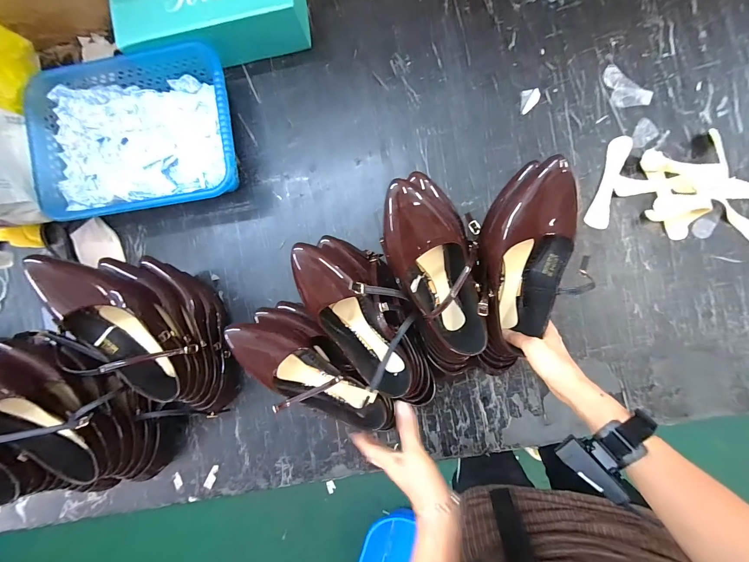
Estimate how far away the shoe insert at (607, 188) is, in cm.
51.4
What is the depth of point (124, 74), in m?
0.499
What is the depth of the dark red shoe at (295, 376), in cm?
42.3
